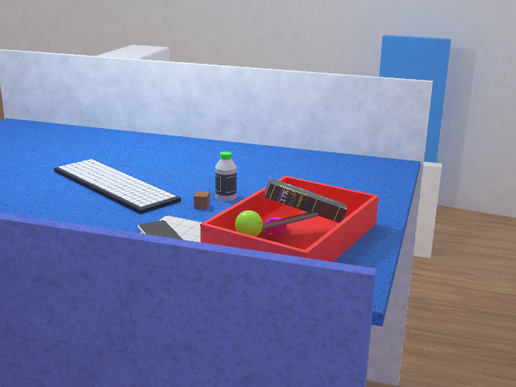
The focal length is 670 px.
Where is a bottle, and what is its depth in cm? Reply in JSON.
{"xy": [226, 177], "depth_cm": 176.0}
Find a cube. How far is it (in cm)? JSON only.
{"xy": [201, 200], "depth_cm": 171.8}
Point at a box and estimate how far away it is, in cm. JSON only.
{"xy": [305, 200], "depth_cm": 156.1}
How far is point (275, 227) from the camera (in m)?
1.58
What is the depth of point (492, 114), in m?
3.81
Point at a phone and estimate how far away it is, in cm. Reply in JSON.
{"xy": [289, 220], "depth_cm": 151.3}
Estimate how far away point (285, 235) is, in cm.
157.4
